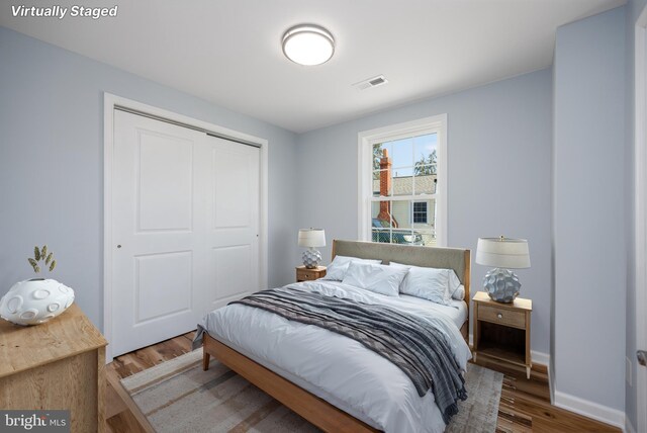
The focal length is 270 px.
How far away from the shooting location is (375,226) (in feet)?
12.1

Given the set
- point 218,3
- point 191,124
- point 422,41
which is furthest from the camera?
point 191,124

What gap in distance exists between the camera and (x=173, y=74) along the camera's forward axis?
2.58 metres

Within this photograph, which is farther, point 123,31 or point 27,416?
point 123,31

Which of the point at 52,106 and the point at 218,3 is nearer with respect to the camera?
the point at 218,3

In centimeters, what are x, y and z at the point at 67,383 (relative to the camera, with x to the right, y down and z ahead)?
(-115, 75, 120)

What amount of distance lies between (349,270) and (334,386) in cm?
156

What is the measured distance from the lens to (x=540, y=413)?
1.82 m

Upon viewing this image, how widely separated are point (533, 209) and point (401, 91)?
1.75 m

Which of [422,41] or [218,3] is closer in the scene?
[218,3]

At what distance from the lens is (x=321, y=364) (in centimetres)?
148

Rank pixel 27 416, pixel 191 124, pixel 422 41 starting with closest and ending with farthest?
1. pixel 27 416
2. pixel 422 41
3. pixel 191 124

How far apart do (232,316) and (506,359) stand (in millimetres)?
2312

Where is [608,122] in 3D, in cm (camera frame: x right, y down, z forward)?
(187, -61, 176)

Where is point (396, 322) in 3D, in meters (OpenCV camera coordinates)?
(0.48, 0.70, 1.77)

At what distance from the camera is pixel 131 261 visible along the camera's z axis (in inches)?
104

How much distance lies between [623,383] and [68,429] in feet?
10.1

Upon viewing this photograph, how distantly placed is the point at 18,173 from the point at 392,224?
3550 millimetres

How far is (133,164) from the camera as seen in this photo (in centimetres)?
264

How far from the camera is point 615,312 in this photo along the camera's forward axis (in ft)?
5.66

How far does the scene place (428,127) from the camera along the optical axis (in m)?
3.16

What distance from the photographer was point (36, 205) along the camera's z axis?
2.08 metres

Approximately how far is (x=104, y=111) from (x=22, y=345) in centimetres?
202
